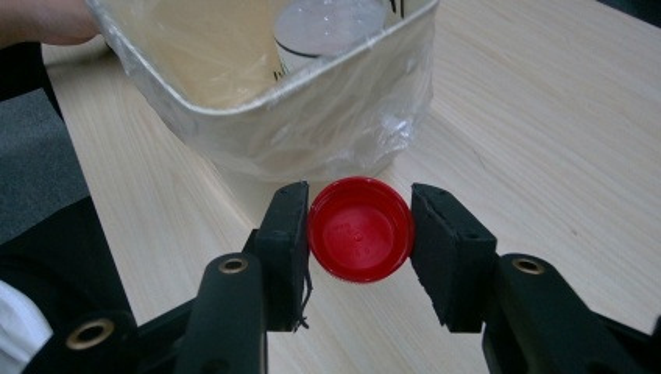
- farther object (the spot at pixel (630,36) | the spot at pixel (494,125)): the spot at pixel (630,36)
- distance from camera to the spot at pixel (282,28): 18 cm
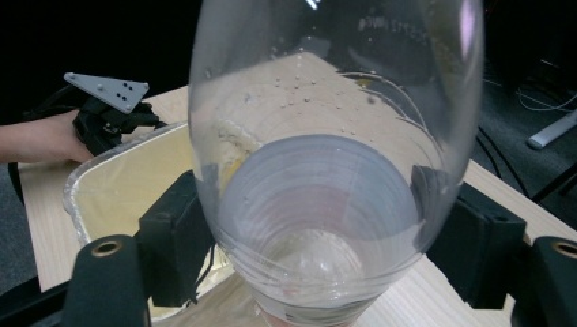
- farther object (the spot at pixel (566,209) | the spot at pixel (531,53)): the spot at pixel (531,53)
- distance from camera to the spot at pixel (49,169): 43 cm
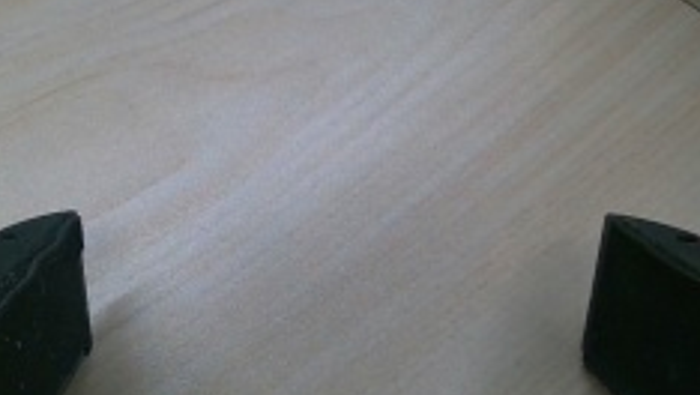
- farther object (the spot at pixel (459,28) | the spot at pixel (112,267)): the spot at pixel (459,28)
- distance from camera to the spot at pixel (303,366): 12 cm
